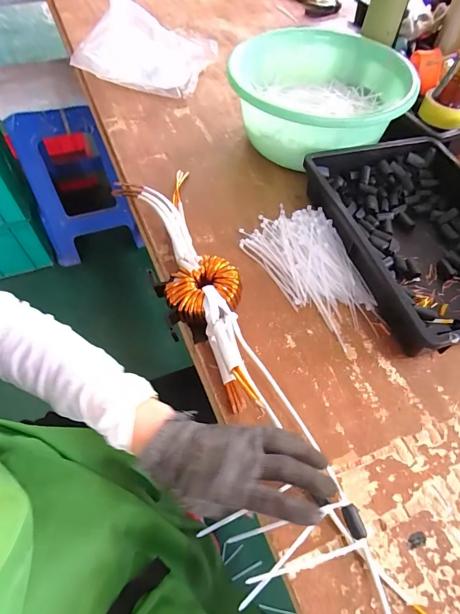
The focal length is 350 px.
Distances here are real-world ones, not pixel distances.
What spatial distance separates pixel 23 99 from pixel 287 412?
1.259 metres

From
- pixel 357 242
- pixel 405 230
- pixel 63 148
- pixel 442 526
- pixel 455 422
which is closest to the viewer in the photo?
pixel 442 526

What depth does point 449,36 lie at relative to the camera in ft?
2.985

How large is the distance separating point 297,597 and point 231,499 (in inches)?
4.62

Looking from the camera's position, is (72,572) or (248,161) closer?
(72,572)

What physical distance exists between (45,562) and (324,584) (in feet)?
0.922

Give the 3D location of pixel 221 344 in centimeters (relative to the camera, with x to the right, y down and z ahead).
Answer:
(-0.8, 4.7, 39.1)

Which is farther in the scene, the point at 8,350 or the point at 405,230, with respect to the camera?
the point at 405,230

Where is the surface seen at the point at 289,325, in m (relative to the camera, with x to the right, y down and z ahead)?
(0.081, 0.029, 0.462)

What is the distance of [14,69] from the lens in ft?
4.101

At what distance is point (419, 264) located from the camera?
523 millimetres

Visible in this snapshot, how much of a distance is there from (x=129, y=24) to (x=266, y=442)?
908 millimetres

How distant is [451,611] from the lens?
0.270 m

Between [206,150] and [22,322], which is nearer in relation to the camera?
[22,322]

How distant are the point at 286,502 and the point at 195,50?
3.121 ft

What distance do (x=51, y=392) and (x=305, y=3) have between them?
126.1 centimetres

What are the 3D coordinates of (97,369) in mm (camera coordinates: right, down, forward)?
(-130, 65, 344)

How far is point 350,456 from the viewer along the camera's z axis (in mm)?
355

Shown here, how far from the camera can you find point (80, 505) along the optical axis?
0.374 meters

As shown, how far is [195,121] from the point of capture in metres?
0.749

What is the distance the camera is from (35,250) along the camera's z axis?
1350 mm

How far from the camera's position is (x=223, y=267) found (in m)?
0.442

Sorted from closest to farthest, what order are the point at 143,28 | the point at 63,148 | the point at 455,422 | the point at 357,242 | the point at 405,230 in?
1. the point at 455,422
2. the point at 357,242
3. the point at 405,230
4. the point at 143,28
5. the point at 63,148
